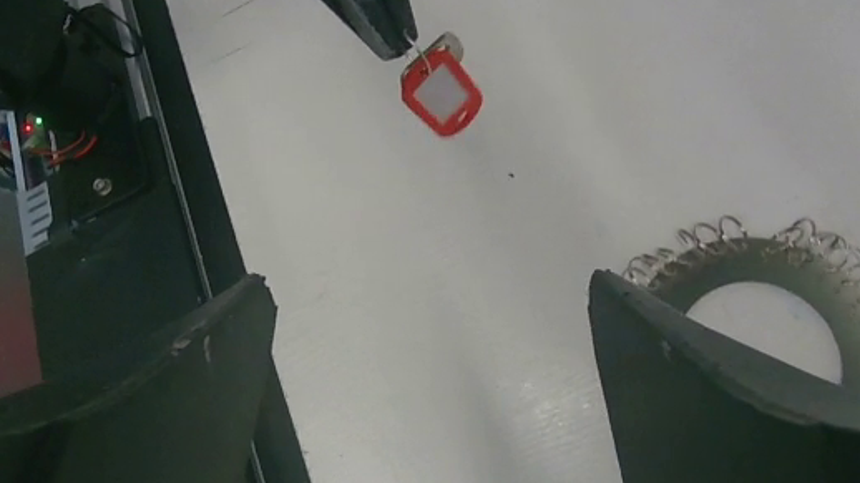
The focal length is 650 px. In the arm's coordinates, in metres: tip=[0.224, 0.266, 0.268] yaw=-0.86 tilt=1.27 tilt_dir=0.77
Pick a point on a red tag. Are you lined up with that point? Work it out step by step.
Red tag: pixel (440, 98)
Going straight down, the gripper lands at: (525, 402)
Error right in the image ~ -0.004 m
Error up in the image ~ 0.071 m
Image right, in the arm's axes = (cos(yaw), sin(yaw)) = (cos(-0.86), sin(-0.86)) = (0.652, -0.758)
Image up, in the arm's axes = (-sin(yaw), cos(yaw)) = (0.758, 0.652)
Move = error right * image right + error up * image up = -0.004 * (0.652, -0.758) + 0.071 * (0.758, 0.652) = (0.051, 0.049) m
Target = tip + move = (0.224, 0.266) + (0.051, 0.049) = (0.275, 0.315) m
Distance to move = sqrt(0.051**2 + 0.049**2) = 0.071 m
Lined up (within 0.02 m)? 0.071 >= 0.02, so no
